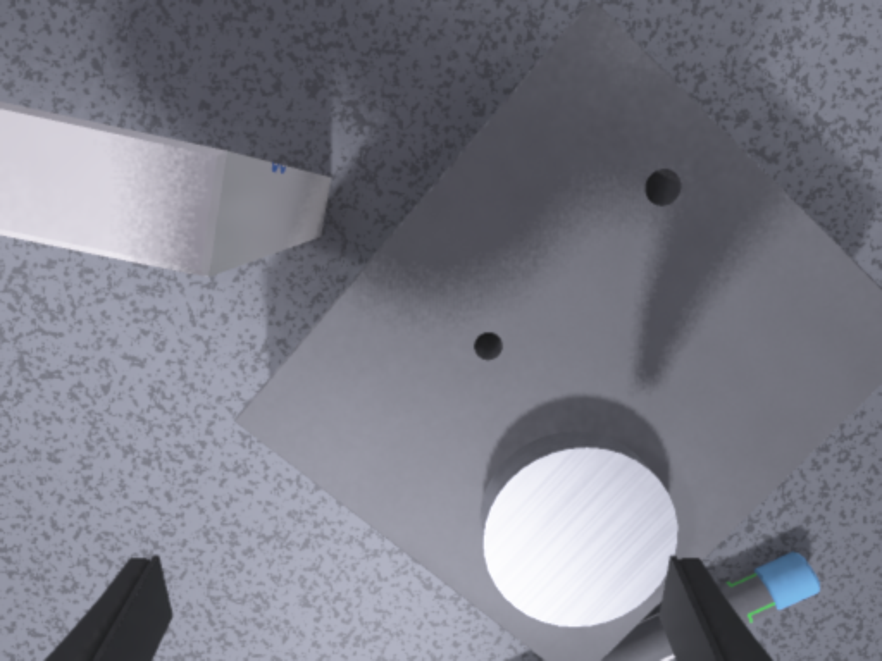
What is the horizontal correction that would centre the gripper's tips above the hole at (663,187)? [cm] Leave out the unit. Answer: 8.4
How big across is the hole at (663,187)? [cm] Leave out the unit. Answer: 0.8
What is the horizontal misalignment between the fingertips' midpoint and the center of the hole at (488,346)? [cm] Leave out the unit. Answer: 3.7
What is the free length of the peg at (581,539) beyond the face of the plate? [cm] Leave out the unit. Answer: 1.0
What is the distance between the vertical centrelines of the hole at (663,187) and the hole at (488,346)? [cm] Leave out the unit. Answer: 4.8
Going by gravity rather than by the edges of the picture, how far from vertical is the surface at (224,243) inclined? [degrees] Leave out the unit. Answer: 0
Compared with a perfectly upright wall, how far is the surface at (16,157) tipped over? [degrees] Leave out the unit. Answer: 90
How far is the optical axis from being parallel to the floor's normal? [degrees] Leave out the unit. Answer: 12
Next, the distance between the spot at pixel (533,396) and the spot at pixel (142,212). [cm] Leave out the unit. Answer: 9.0
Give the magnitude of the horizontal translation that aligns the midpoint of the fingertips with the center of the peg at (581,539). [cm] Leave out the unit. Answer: 3.5
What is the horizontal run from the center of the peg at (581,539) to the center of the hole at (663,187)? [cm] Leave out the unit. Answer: 7.5
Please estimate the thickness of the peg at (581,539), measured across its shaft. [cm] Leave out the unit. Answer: 4.1
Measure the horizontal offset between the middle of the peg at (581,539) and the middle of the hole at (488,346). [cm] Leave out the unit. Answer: 4.4
